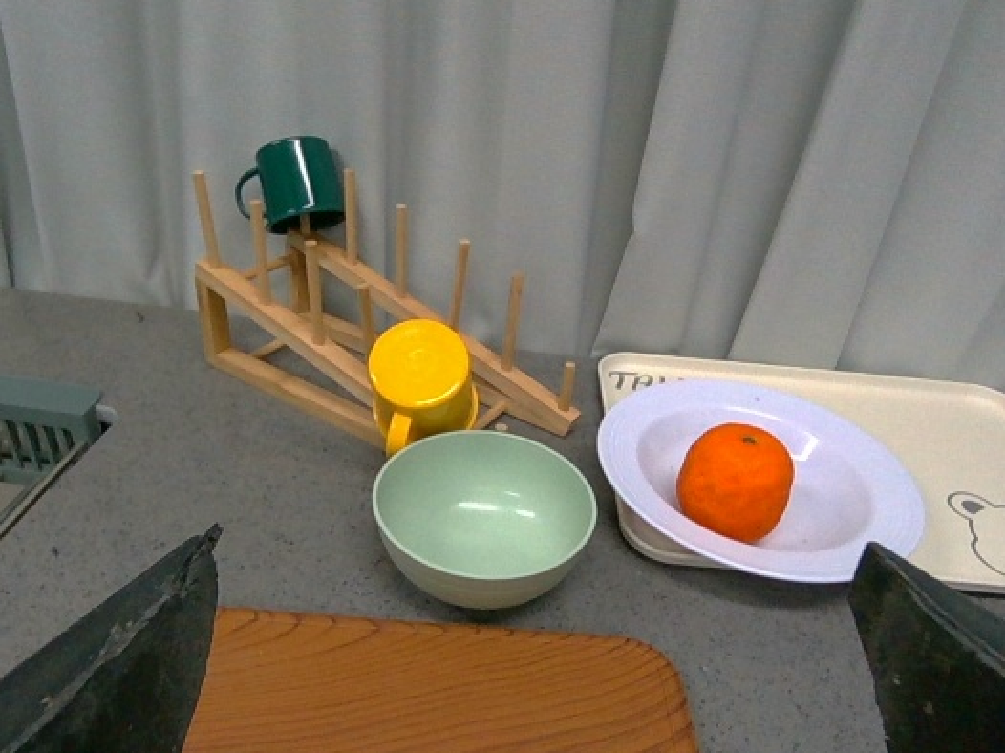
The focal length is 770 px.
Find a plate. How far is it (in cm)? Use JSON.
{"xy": [855, 495], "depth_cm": 56.5}
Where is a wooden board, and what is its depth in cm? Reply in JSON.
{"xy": [358, 744], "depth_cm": 37.7}
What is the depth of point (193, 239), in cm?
75.7
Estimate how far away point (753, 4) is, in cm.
56.0
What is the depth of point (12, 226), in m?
0.794
